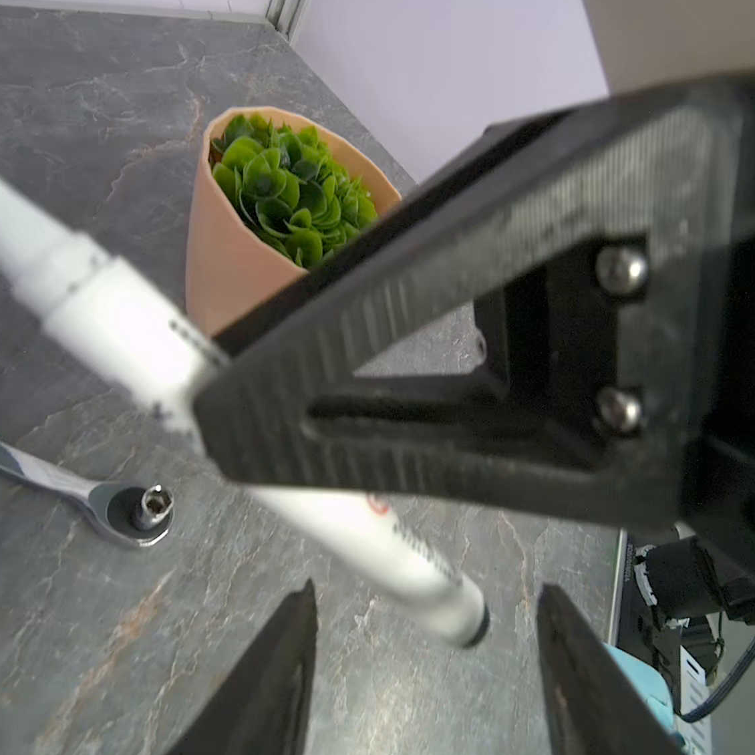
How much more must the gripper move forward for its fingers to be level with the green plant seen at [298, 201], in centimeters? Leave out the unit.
21.5
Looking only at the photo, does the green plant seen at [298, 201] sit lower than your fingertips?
no
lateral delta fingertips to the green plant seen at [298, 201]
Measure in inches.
left by 2.7
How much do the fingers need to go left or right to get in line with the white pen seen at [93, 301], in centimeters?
left by 4.2
